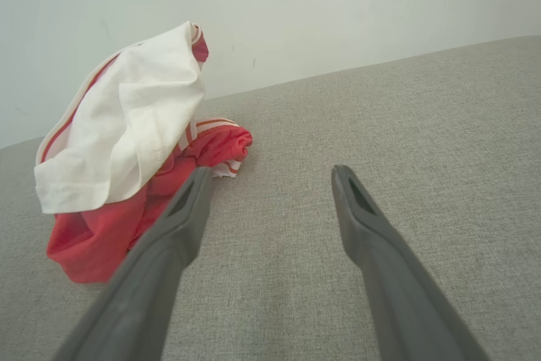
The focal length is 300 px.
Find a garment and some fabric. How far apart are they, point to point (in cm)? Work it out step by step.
Garment: at (96, 235), depth ~ 18.0 cm
Fabric: at (104, 149), depth ~ 18.4 cm
Gap across the image ~ 5.3 cm
Depth gap = 18.4 - 18.0 = 0.4 cm
Total distance = sqrt(gap across the image**2 + depth gap**2) = sqrt(5.3**2 + 0.4**2) = 5.3 cm
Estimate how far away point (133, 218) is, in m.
0.193
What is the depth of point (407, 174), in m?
0.221
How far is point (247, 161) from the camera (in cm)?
27.8
